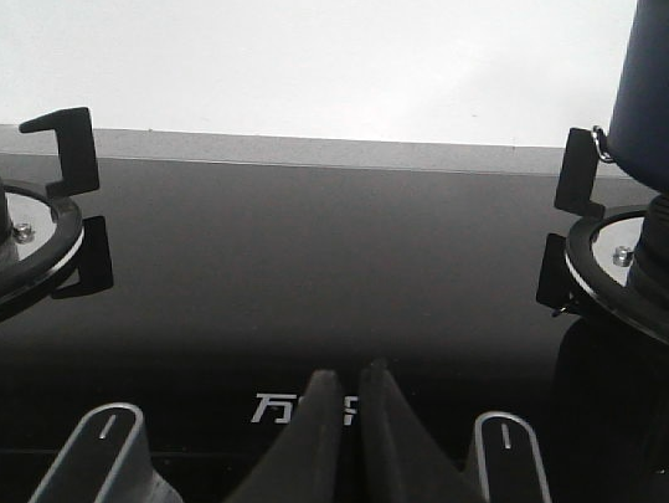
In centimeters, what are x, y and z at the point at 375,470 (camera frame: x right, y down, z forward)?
(0.5, 2.8, 8.0)

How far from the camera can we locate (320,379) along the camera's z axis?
0.346 ft

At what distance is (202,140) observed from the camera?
1.744 feet

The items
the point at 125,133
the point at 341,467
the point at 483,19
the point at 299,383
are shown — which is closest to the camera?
the point at 341,467

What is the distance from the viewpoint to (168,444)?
210 mm

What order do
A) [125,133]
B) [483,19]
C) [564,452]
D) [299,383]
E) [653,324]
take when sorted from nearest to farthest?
[564,452]
[299,383]
[653,324]
[483,19]
[125,133]

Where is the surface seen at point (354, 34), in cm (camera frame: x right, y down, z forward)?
(1.7, -18.3, 51.3)

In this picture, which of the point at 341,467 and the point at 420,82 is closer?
the point at 341,467

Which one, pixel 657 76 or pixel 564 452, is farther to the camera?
pixel 657 76

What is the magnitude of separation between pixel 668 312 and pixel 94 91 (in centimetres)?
47.5

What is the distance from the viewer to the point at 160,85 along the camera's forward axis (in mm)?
535

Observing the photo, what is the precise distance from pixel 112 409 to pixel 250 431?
2.58 inches

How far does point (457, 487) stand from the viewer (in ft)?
0.223

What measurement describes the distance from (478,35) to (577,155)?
0.205 m

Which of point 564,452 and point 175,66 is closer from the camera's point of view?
point 564,452

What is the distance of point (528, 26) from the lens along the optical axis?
0.506 m

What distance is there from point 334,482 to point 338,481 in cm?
1.8

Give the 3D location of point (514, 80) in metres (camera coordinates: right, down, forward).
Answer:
(0.156, -0.148, 0.525)

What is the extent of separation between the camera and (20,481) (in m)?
0.196

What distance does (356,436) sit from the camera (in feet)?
0.325

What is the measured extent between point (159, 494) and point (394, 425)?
0.339ft

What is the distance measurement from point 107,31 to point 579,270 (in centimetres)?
42.2

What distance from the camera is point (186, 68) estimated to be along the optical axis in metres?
0.529
